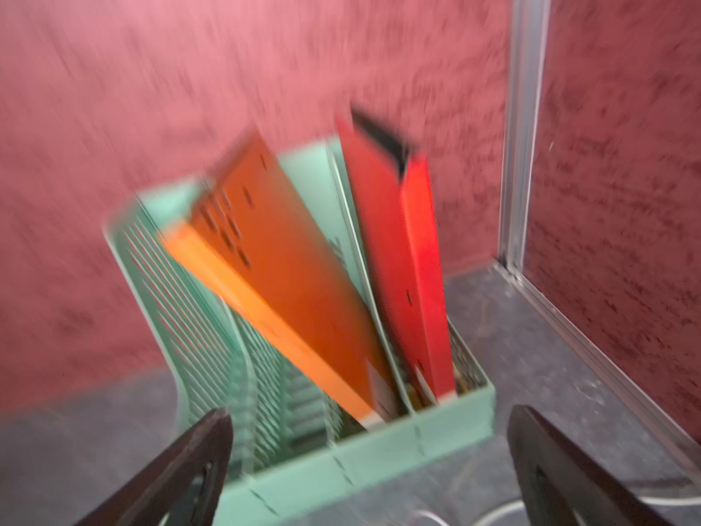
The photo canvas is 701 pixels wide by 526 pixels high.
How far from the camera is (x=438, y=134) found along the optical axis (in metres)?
0.43

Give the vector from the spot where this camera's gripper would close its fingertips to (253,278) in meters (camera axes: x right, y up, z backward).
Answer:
(-0.071, 0.040, -0.108)

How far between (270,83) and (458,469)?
0.47 m

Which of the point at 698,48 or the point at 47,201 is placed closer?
the point at 698,48

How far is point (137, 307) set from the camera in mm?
517

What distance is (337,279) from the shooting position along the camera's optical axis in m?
0.38

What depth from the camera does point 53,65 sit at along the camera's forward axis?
33.5cm

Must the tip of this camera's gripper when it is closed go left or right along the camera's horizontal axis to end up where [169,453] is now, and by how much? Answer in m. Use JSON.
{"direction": "left", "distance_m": 0.050}

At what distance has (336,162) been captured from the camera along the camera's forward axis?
38.2cm

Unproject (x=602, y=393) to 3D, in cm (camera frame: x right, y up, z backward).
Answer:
(29.1, -14.0, -32.7)

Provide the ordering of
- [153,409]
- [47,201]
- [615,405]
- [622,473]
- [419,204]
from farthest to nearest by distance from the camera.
[153,409] > [47,201] > [615,405] > [622,473] > [419,204]

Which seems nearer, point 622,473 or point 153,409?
point 622,473

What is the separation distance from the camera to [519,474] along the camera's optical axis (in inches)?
3.45

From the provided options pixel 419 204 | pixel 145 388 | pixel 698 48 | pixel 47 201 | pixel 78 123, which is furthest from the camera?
pixel 145 388

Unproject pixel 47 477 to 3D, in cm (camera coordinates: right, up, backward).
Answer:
(-43.6, -28.9, -45.4)

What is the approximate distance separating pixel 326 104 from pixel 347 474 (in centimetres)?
40.6

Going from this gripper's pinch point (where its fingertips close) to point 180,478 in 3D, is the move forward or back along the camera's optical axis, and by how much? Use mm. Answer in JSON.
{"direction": "back", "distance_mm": 22}

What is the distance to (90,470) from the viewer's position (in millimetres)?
442

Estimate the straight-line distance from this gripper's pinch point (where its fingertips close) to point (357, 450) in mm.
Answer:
218

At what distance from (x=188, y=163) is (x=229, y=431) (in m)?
0.40

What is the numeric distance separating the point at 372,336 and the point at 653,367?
343 mm

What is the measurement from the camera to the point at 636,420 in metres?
0.30

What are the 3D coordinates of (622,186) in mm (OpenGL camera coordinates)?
(301, 79, -309)

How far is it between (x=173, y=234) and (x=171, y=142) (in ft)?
0.95

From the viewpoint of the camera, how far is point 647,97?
25.9 cm

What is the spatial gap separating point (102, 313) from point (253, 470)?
0.40 m
